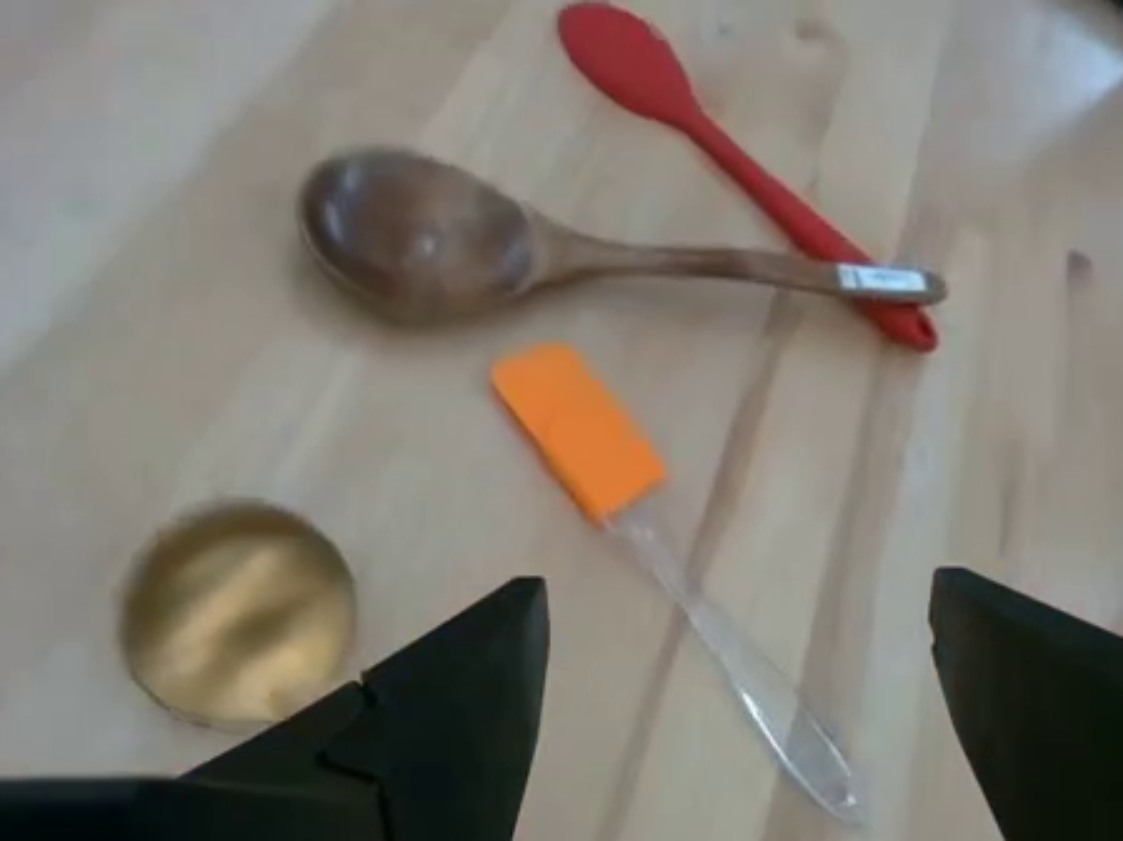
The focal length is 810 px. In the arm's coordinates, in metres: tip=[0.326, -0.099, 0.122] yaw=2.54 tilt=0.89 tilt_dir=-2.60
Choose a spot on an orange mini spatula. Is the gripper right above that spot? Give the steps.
Orange mini spatula: pixel (664, 551)
Going straight down, the gripper lands at: (479, 713)
Error right in the picture ≈ 0.053 m
Error up in the picture ≈ 0.051 m
Picture right, in the arm's axes = (cos(yaw), sin(yaw)) = (cos(2.54), sin(2.54)) = (-0.824, 0.566)
Picture up, in the arm's axes = (-sin(yaw), cos(yaw)) = (-0.566, -0.824)
Move = error right * picture right + error up * picture up = 0.053 * (-0.824, 0.566) + 0.051 * (-0.566, -0.824) = (-0.073, -0.012) m
Target = tip + move = (0.326, -0.099) + (-0.073, -0.012) = (0.253, -0.111) m
Distance to move = sqrt((-0.073)^2 + (-0.012)^2) = 0.074 m
Lined up (within 0.02 m)? 0.074 >= 0.02, so no
